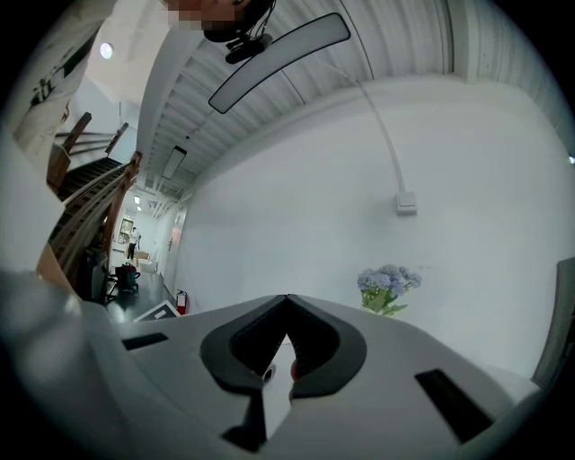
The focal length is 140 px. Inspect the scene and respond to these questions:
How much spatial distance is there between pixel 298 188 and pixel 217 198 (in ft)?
3.663

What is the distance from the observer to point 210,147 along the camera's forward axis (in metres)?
1.791

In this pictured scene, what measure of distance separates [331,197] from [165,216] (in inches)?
178.80

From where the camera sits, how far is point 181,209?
8.131 feet

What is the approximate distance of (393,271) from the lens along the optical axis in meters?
0.278

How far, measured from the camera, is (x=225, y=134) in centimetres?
155.5

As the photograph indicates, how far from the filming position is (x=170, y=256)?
85.92 inches

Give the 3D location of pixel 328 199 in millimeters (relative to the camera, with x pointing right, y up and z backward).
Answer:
(220, 154, -704)

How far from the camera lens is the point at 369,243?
537 millimetres

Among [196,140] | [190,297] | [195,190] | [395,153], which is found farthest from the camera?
[195,190]

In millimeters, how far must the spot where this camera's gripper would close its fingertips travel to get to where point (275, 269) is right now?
700

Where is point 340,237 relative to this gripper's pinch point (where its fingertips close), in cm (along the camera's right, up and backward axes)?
(26.1, 1.0, -51.1)

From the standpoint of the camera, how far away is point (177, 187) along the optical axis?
280.7cm

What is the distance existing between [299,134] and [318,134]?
0.636 feet

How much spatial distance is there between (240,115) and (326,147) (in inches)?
49.05

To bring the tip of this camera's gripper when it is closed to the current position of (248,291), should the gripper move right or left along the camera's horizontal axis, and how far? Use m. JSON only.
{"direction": "left", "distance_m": 0.256}

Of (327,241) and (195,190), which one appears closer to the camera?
(327,241)

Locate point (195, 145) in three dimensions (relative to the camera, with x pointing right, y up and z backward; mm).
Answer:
(-1457, 1323, -1704)

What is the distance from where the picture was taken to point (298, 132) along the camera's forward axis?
1000 mm

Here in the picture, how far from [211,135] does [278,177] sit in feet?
4.924

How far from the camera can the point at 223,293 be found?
3.240 ft

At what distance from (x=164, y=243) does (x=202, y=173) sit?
2071 millimetres

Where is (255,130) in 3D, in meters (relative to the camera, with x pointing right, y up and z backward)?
(-0.414, 1.275, -1.518)

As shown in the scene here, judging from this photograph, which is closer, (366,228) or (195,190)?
(366,228)

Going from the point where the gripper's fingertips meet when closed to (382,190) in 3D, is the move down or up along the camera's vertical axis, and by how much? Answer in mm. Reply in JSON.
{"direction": "up", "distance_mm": 231}

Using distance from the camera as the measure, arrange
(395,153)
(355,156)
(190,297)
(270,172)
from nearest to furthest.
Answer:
(395,153)
(355,156)
(270,172)
(190,297)

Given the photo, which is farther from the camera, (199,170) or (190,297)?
(199,170)
